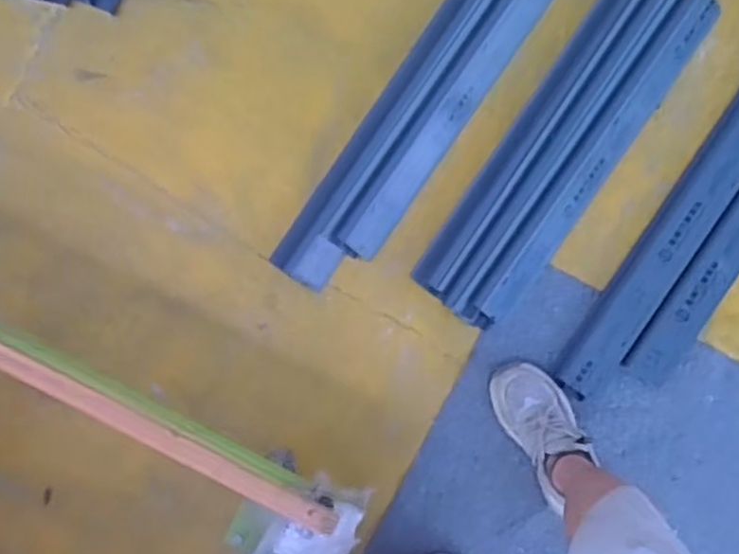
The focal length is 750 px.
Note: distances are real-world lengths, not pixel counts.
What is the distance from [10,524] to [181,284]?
1.625ft

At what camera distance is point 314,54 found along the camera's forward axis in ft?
4.233

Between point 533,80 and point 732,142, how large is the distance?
1.083 feet

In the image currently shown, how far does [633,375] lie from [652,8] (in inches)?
22.69

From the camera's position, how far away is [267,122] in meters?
1.282

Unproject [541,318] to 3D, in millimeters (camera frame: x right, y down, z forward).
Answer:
(283, 71, 1247)

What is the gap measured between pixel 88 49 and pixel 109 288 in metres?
0.377

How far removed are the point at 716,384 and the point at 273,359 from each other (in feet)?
2.404

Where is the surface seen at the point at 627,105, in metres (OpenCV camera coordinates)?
(0.412, -0.270, 1.249)

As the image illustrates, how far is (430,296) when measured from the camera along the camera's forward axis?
1265 mm

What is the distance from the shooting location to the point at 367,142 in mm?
1237

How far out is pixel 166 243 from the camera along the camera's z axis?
125.2 cm

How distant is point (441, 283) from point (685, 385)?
17.27 inches

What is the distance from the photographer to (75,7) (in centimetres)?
123.6

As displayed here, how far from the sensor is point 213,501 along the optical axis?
1222 mm

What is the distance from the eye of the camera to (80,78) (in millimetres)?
1231

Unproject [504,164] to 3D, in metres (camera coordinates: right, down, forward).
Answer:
(0.215, -0.177, 1.236)

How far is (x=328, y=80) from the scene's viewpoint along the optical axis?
1.294m
